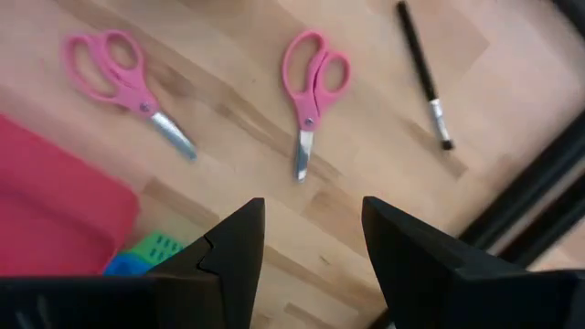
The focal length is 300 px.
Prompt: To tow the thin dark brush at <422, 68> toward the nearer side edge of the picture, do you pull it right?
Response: yes

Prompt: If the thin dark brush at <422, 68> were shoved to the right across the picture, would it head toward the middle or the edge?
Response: the edge

